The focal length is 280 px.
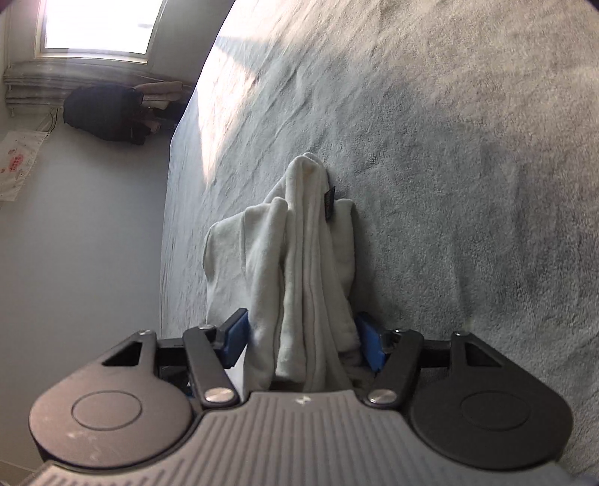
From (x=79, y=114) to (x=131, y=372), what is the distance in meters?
2.926

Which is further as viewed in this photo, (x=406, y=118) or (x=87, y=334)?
(x=87, y=334)

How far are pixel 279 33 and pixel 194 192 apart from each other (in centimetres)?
44.5

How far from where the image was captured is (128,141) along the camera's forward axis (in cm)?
213.3

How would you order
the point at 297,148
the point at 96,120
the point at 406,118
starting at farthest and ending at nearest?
the point at 96,120, the point at 297,148, the point at 406,118

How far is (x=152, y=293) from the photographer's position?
176.2cm

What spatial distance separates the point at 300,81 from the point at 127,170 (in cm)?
246.2

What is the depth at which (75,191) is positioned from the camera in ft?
5.530

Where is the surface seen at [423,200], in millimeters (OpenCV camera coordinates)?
(56, -22, 117)

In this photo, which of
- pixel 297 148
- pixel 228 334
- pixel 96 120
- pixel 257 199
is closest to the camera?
pixel 228 334

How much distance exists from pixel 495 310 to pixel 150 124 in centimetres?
276.6

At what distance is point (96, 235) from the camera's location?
168.0 cm

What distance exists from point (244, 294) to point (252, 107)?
294 millimetres

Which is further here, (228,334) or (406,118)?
(406,118)

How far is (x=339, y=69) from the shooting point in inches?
7.23

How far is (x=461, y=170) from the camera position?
100 millimetres

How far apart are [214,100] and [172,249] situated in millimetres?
586

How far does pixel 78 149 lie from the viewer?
72.03 inches

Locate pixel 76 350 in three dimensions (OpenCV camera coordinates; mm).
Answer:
(-1435, 657, 1252)

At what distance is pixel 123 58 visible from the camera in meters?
1.735

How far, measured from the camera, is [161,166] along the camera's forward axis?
229.8 cm

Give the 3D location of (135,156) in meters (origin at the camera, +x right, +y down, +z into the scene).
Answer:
(-1.558, -0.859, 2.181)

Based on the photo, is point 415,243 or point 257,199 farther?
point 257,199
